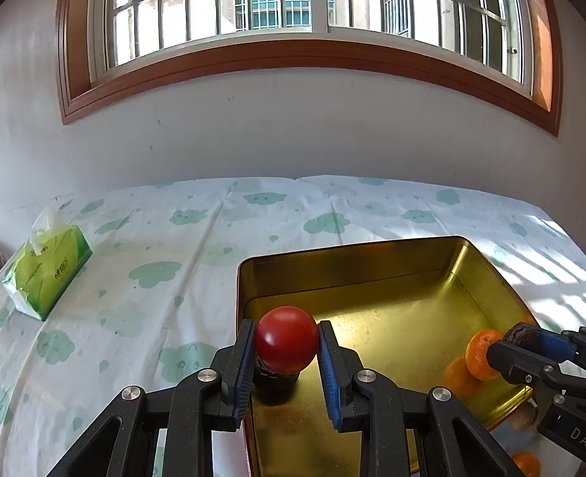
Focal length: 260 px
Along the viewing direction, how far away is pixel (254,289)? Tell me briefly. 21.8cm.
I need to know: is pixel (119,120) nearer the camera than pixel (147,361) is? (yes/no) no
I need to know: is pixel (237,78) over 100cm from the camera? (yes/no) no
